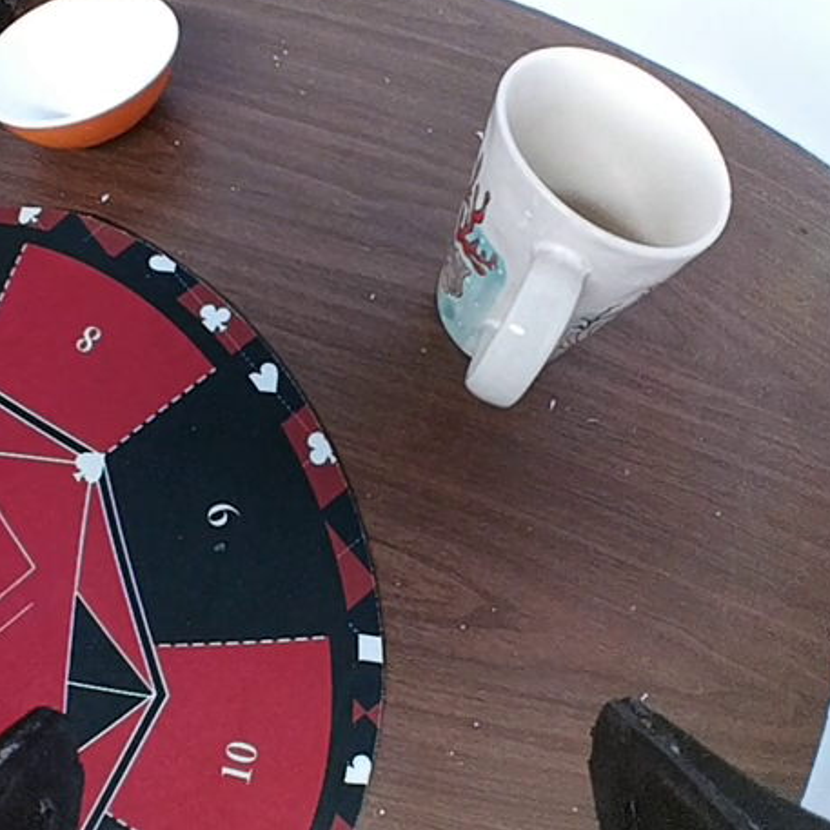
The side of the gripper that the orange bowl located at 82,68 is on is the left.
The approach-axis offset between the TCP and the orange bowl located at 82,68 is 31.1 centimeters.
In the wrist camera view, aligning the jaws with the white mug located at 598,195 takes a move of 12.2 centimeters to the right and 8.1 centimeters up.
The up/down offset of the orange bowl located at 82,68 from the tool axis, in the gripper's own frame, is 15.8 centimeters up.
